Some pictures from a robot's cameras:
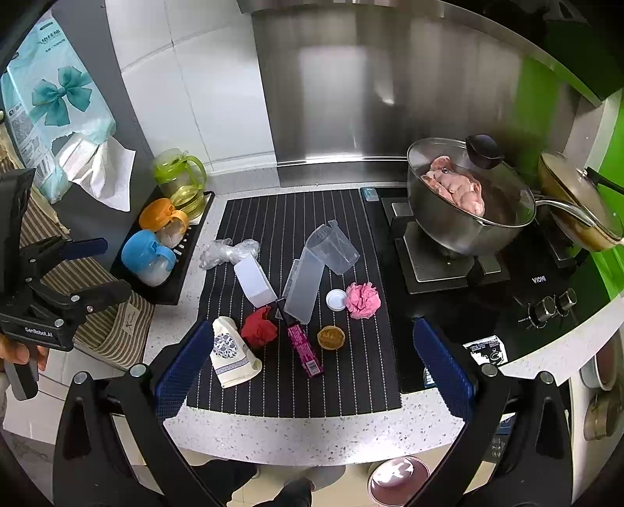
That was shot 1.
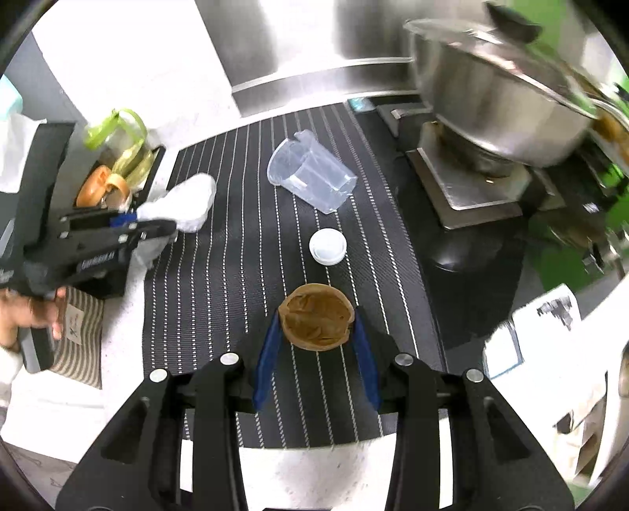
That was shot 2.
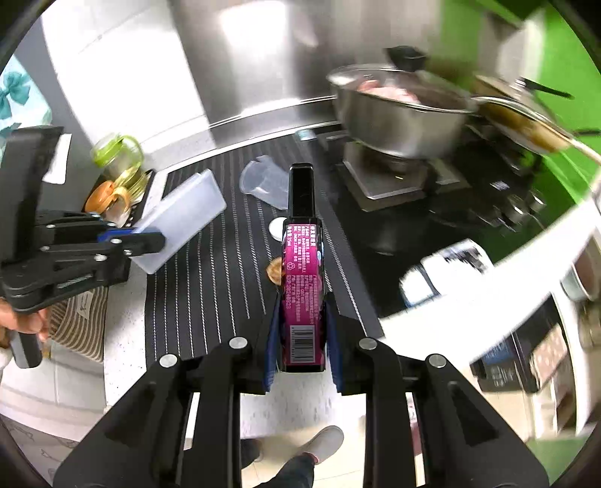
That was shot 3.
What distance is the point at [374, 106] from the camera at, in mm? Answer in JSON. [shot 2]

{"result_mm": 315}

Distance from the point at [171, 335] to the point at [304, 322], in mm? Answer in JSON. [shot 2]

{"result_mm": 182}

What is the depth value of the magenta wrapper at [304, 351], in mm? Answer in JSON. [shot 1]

{"result_mm": 292}

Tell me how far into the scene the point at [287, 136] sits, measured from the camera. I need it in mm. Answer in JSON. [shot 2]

{"result_mm": 317}

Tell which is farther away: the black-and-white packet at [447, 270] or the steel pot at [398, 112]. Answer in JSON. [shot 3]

{"result": "black-and-white packet"}

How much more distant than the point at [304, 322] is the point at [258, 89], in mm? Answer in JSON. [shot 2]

{"result_mm": 203}

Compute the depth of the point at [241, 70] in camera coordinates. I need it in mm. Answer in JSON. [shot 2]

{"result_mm": 291}

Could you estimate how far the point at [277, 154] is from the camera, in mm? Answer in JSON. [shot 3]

{"result_mm": 430}

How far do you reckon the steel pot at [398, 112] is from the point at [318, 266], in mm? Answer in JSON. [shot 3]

{"result_mm": 214}

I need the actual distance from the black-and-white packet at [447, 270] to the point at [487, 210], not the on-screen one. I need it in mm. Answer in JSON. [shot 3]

{"result_mm": 165}

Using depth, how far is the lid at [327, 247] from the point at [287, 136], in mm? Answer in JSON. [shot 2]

{"result_mm": 197}

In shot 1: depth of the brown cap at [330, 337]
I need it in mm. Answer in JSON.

{"result_mm": 313}

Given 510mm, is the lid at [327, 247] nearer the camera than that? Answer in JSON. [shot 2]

{"result": true}

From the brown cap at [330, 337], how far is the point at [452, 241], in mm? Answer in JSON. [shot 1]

{"result_mm": 213}

